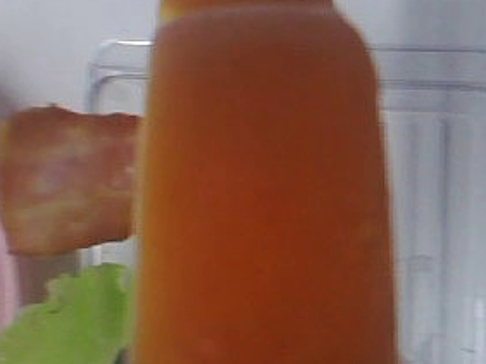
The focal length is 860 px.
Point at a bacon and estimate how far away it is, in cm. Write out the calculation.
Location: (64, 161)
Endpoints: (68, 111), (68, 251)
Span in pixels = 251 - 111 = 140 px
True span: about 4.2 cm
Distance = focal length * true span / span in pixels = 860 * 4.2 / 140 = 25.8 cm
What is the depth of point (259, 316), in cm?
6.3
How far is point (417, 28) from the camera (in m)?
0.30
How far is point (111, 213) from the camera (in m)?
0.28
